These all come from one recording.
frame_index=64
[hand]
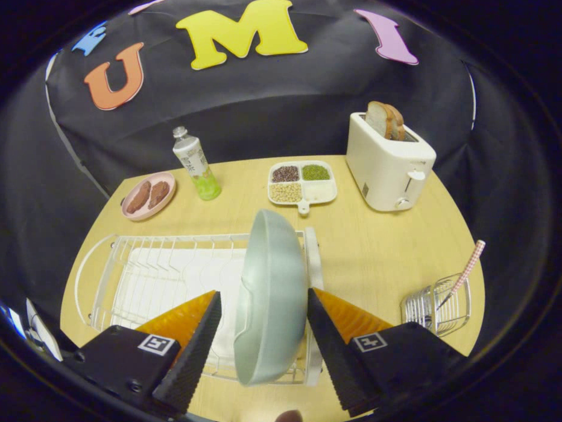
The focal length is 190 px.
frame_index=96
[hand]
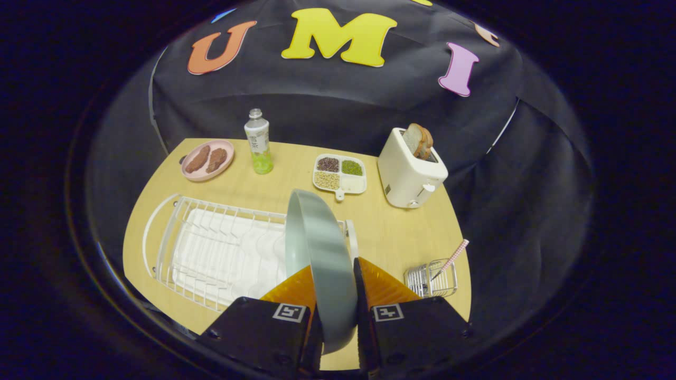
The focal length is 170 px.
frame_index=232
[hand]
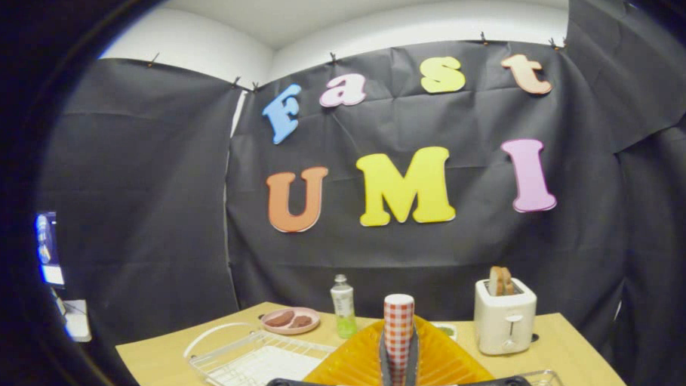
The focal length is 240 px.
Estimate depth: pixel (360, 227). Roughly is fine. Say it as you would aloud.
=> Ninety-two centimetres
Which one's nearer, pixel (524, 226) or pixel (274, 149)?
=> Pixel (524, 226)
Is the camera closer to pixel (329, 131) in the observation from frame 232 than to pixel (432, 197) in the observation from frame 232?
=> No
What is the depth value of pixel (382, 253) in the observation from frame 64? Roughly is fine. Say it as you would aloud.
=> Thirty-three centimetres
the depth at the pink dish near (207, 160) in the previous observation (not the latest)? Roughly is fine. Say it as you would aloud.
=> Forty-six centimetres
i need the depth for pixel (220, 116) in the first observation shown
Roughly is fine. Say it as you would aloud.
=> Fifty-five centimetres
